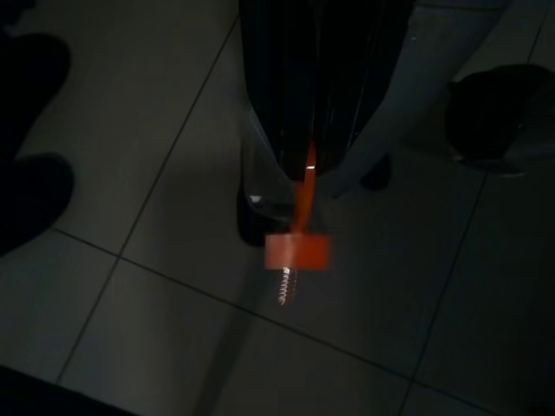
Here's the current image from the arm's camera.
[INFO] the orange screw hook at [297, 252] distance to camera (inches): 4.4
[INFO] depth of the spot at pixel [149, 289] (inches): 25.1
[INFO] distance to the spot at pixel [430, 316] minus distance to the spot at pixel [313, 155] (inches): 24.0
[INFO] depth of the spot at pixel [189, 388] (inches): 25.0
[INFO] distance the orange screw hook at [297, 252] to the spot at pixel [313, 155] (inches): 1.5
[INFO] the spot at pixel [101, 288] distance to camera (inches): 24.7
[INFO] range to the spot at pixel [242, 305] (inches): 25.6
